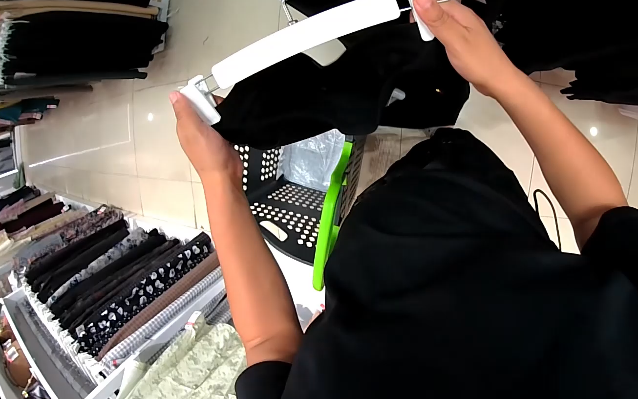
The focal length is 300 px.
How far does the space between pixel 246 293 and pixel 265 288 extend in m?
0.025

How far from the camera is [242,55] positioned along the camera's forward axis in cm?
27.9

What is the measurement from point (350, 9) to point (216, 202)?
0.798 ft

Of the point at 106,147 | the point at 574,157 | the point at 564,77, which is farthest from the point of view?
the point at 106,147

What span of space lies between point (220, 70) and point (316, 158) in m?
0.999

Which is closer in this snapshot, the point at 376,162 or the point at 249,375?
the point at 249,375

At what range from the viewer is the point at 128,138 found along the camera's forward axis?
186.4cm

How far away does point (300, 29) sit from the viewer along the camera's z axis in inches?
10.19

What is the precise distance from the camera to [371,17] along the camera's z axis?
24.4 cm

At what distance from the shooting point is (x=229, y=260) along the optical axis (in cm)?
33.8

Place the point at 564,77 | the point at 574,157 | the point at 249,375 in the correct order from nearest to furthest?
the point at 574,157, the point at 249,375, the point at 564,77

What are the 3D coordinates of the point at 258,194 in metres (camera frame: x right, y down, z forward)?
(-0.240, -0.020, 1.181)

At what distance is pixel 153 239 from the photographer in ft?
5.200

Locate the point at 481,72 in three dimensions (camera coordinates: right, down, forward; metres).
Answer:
(0.143, -0.116, 0.225)

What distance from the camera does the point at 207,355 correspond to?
2.947 ft

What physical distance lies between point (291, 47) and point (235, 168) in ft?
0.481

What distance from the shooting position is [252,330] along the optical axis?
348 mm

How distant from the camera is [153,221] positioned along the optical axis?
1.901 meters

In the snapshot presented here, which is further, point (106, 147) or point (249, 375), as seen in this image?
point (106, 147)

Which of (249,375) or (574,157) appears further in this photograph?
(249,375)

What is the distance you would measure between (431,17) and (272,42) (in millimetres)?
153

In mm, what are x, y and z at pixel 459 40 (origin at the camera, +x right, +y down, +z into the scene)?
(119, -141, 217)

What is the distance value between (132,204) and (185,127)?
224.5 cm
